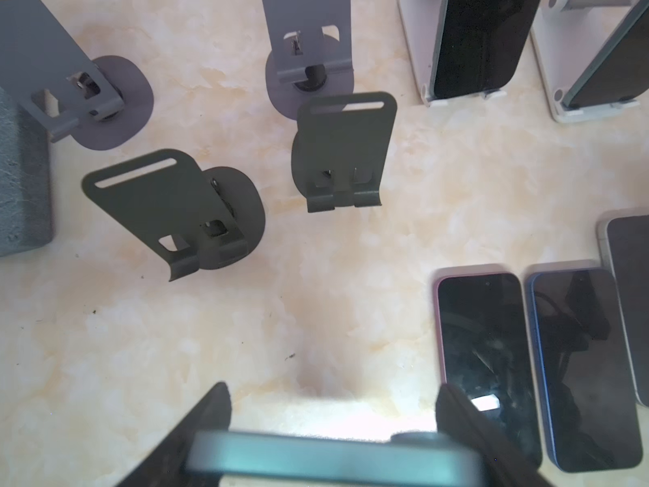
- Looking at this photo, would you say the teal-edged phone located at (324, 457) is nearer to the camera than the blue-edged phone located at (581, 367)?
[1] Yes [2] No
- [1] Yes
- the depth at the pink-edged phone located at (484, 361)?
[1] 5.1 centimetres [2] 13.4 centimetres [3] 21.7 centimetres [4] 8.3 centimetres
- [3] 21.7 centimetres
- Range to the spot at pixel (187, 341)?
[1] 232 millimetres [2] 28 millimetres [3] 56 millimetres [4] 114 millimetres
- [1] 232 millimetres
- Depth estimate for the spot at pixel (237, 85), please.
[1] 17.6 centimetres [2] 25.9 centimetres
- [2] 25.9 centimetres
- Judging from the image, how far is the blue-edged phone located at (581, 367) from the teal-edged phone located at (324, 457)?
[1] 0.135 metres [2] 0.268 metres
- [2] 0.268 metres
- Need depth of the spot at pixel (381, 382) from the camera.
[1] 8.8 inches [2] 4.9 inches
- [1] 8.8 inches
